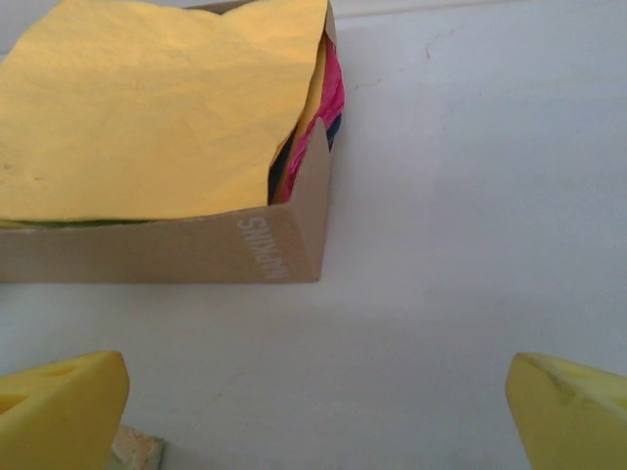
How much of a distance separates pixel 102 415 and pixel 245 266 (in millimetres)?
105

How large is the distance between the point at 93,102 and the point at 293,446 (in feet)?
0.717

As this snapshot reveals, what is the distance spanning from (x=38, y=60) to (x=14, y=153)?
8.2 centimetres

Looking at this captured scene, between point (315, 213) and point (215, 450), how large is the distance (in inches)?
4.33

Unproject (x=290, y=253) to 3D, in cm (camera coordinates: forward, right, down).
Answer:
(17.5, -1.0, 0.8)

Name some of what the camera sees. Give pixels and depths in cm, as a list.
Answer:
- napkin box [196,250]: 17.8 cm

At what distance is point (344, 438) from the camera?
148 millimetres

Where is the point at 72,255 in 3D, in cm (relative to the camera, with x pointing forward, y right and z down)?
(19.1, -11.9, 1.0)

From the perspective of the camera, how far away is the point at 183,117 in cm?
20.8

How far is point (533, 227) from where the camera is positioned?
0.627 feet

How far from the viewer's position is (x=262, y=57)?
0.772ft

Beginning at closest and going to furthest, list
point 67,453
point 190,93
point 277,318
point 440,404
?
point 67,453, point 440,404, point 277,318, point 190,93

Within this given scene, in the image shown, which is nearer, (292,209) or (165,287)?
(292,209)

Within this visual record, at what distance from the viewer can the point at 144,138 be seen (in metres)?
0.200

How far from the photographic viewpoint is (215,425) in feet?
0.521

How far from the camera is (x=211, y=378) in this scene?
6.74 inches

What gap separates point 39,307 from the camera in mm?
212

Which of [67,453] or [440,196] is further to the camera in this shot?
[440,196]
